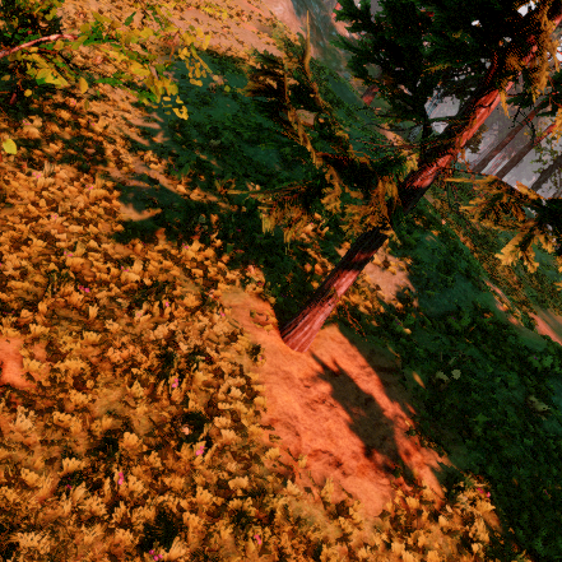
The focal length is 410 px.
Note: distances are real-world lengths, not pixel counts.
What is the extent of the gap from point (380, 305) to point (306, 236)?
108 inches

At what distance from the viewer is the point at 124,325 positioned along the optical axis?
7062 millimetres

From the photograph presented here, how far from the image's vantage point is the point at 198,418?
645cm

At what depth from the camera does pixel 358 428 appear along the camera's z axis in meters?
7.96

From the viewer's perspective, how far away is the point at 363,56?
7.22 metres

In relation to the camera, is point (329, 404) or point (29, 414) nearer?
point (29, 414)

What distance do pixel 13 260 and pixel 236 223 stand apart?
18.4 feet

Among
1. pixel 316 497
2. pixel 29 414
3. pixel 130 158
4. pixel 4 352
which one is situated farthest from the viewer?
pixel 130 158

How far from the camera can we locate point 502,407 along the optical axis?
10.3m

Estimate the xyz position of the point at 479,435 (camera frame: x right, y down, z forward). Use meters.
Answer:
(4.05, 3.09, 9.15)

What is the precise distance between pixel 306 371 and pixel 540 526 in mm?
4838

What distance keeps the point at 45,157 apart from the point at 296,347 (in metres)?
7.80

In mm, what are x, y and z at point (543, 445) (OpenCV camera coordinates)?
(5742, 3535, 9937)

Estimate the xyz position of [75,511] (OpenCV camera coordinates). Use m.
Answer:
(-2.47, 2.72, 5.06)

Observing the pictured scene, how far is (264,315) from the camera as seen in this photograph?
351 inches

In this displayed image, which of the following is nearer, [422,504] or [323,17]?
[422,504]

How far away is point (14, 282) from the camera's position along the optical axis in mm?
6869

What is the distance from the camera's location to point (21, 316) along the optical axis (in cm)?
631

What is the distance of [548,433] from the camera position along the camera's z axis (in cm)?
1010

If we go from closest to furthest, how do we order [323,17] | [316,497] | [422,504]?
[316,497]
[422,504]
[323,17]

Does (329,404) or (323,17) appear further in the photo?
(323,17)

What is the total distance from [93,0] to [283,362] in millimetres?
17700

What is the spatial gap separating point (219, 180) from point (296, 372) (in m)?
6.30
